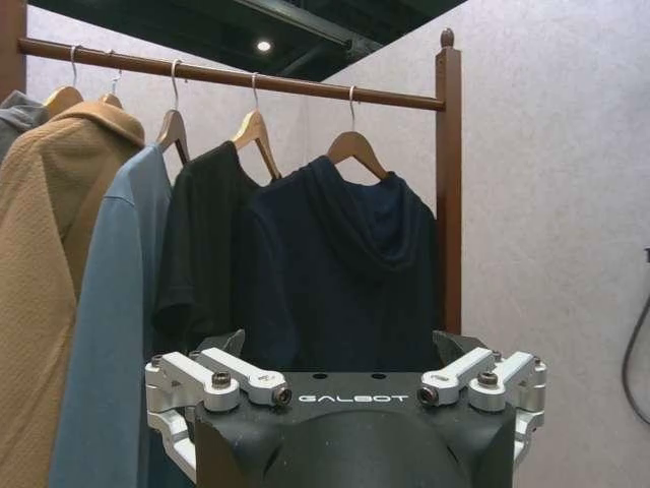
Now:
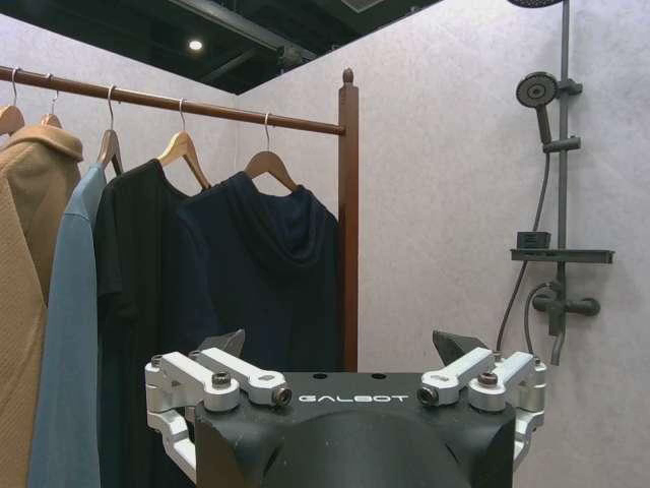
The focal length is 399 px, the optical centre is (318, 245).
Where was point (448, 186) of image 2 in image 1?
[553, 174]
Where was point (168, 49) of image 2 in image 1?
[237, 52]
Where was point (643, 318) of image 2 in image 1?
out of view
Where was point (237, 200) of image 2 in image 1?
[317, 189]
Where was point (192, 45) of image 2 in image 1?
[260, 46]
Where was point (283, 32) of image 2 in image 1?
[351, 25]
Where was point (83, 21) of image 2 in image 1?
[161, 32]
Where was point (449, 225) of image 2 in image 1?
[555, 220]
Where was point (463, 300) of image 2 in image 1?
[574, 309]
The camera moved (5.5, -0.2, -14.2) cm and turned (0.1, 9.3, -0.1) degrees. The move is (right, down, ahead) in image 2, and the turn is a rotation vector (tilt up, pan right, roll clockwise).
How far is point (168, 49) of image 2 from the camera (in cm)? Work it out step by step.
In image 1: (237, 52)
Lens distortion: small
Corrected for the turn = (237, 52) rotated by (-0.1, -9.3, 0.1) degrees = (167, 43)
Shift in y = 43 − 49 = -6 px, too small to triangulate
Depth ≈ 535.9 cm
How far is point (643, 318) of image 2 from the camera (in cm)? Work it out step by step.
In image 1: out of view, so can't triangulate
Depth ≈ 118.9 cm
